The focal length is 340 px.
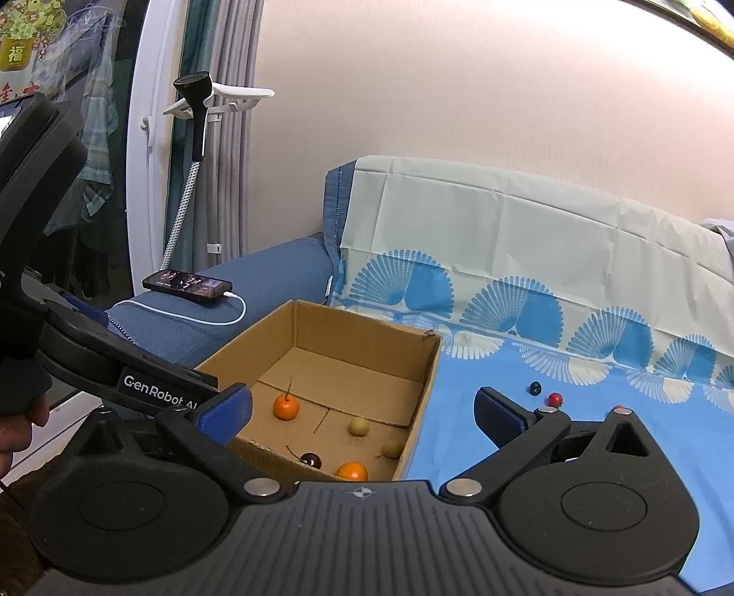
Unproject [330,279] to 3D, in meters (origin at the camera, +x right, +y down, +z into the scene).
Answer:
(-0.087, -0.072, 0.888)

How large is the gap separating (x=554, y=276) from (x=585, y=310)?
0.405 feet

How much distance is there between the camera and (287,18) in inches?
35.95

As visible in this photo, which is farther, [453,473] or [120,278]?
[120,278]

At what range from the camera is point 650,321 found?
67.8 centimetres

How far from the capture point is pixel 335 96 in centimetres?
97.1

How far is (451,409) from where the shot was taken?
585mm

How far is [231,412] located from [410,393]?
490 millimetres

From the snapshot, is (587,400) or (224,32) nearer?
(587,400)

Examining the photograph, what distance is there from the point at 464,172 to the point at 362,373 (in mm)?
564

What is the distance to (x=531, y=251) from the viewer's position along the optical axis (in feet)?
2.540

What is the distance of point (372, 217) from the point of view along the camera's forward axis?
0.886 m

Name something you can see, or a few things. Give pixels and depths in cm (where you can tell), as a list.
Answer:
- open cardboard box (422, 390)
- phone (187, 285): 52.6 cm
- dark cherry (311, 460)
- stem (289, 387)

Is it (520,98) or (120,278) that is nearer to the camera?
(520,98)

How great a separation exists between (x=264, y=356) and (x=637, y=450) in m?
0.561

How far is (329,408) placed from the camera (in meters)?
0.522

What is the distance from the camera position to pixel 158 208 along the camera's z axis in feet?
3.450

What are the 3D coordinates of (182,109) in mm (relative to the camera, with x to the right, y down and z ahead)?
(-536, -585, 789)
